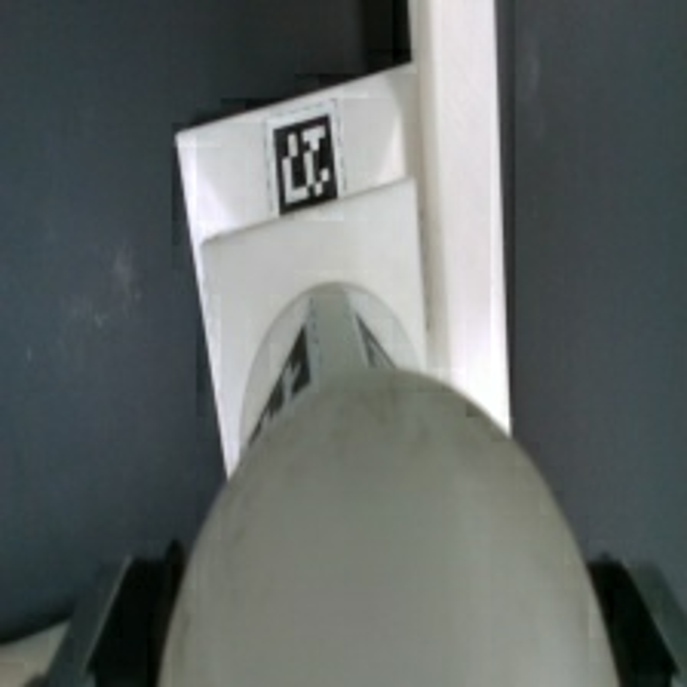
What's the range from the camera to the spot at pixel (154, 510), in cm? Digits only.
20.1
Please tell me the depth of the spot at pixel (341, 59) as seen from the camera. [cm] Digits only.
18.0
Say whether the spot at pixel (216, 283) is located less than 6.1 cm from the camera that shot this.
no
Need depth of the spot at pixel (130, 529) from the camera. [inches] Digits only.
7.9
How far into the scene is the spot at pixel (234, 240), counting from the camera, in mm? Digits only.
125
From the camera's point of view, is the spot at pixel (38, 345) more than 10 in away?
no
